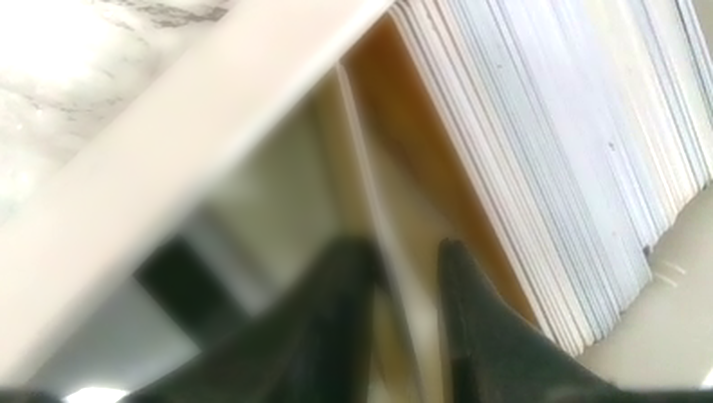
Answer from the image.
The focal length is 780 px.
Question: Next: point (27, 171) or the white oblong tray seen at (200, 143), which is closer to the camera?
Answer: The white oblong tray seen at (200, 143) is the nearer one.

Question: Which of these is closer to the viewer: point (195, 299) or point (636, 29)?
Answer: Point (636, 29) is in front.

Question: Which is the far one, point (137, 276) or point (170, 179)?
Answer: Point (137, 276) sits farther back.

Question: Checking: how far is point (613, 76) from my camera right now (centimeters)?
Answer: Roughly 15.2 centimetres from the viewpoint.

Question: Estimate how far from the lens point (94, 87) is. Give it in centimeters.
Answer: The depth is 16.4 centimetres.

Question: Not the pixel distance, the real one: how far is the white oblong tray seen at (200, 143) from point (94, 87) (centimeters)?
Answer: Somewhere around 6.3 centimetres.

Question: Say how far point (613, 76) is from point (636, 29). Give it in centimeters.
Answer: That's roughly 1.1 centimetres.

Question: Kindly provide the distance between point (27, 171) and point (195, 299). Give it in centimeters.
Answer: About 4.3 centimetres.

